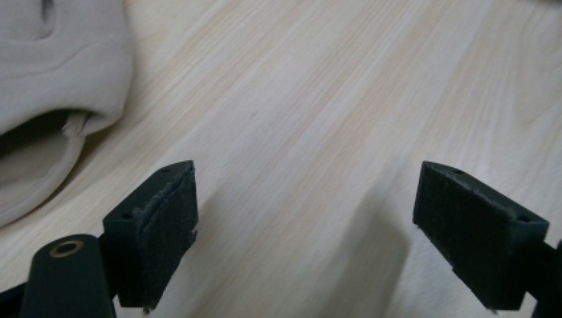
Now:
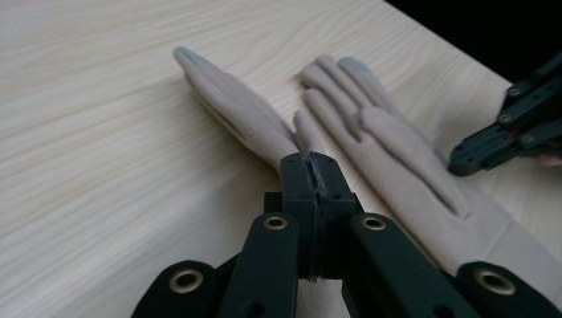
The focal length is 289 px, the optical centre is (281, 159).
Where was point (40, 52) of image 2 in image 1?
out of view
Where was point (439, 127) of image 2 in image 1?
out of view
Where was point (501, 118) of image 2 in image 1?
moved
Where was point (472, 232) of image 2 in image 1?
out of view
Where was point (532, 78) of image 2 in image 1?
out of view
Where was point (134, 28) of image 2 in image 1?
out of view
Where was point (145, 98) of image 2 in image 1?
out of view
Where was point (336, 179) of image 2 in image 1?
on the gripper
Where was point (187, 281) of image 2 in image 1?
on the gripper
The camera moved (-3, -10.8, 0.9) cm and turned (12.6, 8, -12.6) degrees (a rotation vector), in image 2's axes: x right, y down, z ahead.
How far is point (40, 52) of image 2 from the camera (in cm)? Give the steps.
Same point in image 1: out of view, so can't triangulate
Estimated depth ≈ 19.7 cm
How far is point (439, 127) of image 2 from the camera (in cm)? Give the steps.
Same point in image 1: out of view, so can't triangulate
Estimated depth ≈ 27.3 cm
